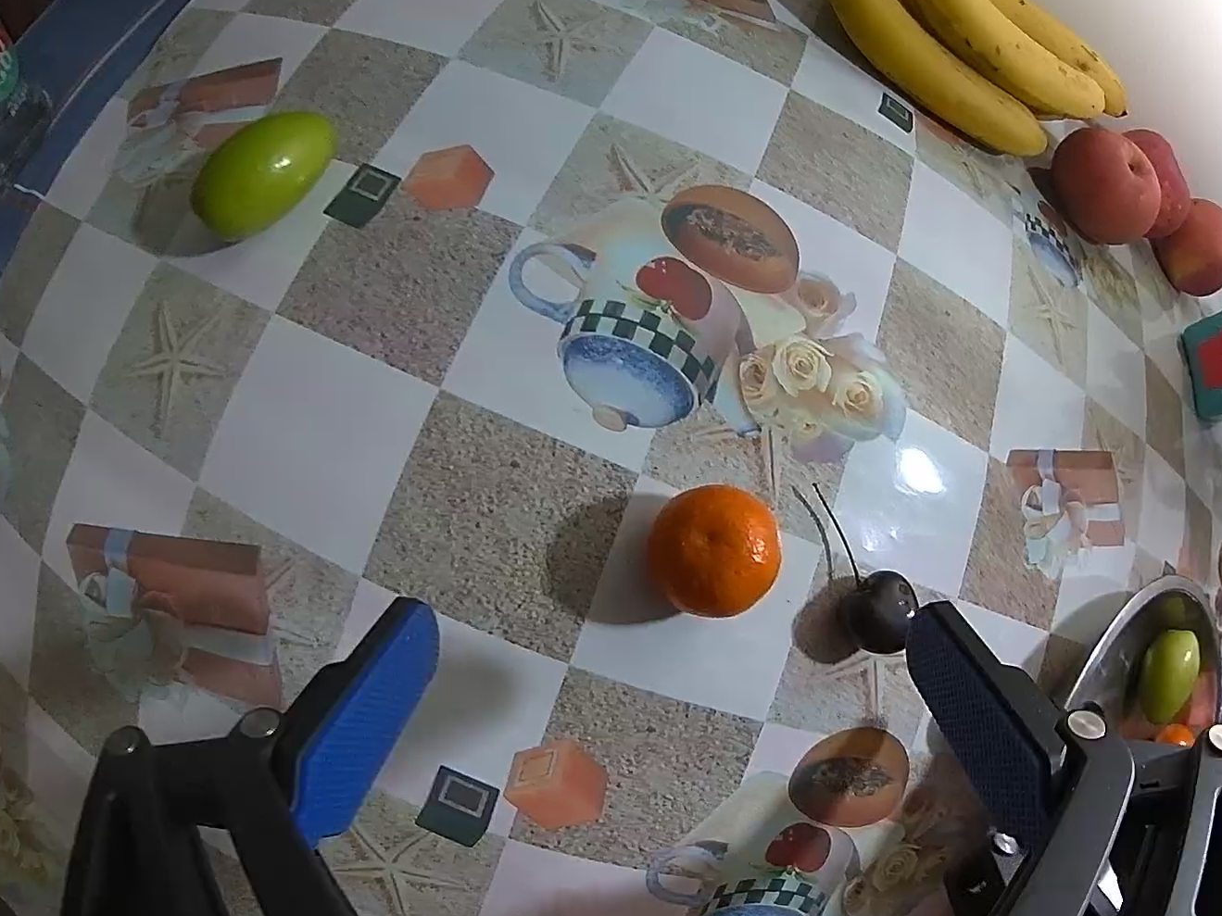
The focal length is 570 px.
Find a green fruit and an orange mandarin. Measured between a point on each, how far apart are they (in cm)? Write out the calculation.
Green fruit: at (264, 173), depth ≈ 13.2 cm
Orange mandarin: at (713, 550), depth ≈ 14.4 cm
Difference across the image ≈ 17.9 cm
Depth difference = 14.4 - 13.2 = 1.2 cm
Total distance = √(difference across the image² + depth difference²) = √(17.9² + 1.2²) = 17.9 cm
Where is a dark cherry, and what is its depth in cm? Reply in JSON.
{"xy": [880, 610], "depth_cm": 16.7}
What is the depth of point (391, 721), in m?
0.085
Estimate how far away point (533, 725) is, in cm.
15.0
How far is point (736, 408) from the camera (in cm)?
18.6
